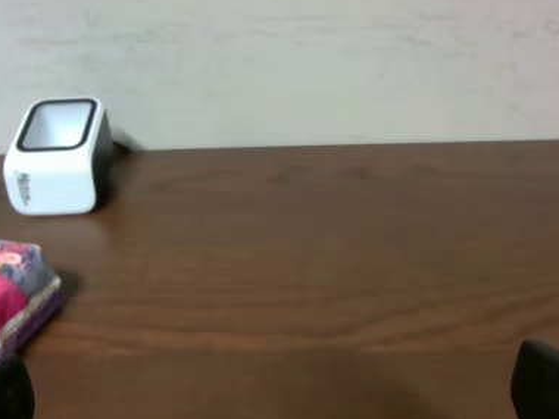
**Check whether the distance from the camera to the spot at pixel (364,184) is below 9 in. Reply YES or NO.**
NO.

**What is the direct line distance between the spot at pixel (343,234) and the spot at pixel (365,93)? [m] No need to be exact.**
0.21 m.

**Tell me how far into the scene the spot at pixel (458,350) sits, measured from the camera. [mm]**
320 mm.

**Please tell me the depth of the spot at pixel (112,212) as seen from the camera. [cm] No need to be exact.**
48 cm.

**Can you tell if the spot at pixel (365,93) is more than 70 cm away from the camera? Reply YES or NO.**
NO.

